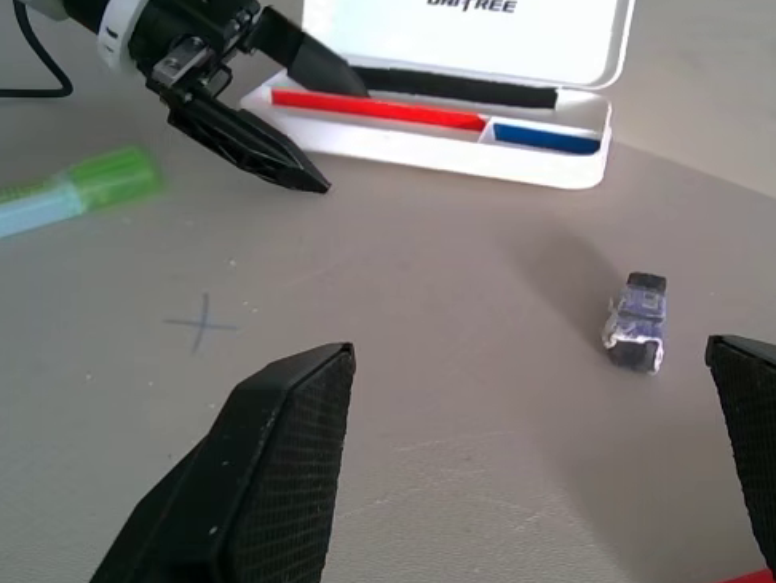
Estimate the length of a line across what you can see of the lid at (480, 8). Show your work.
True size ≈ 19.5 cm
Opposite edges: (305, 8), (633, 8)
Apparent size = 633 − 305 = 328 px
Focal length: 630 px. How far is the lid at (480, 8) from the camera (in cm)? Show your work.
Depth = focal length × true size ÷ apparent size = 630 × 19.5 ÷ 328 = 37.5 cm
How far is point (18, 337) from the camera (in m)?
0.25
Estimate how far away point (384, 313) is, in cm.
25.9
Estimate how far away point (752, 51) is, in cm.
48.7
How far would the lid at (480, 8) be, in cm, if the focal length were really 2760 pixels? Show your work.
Depth = focal length × true size ÷ apparent size = 2760 × 19.5 ÷ 328 = 164.1 cm
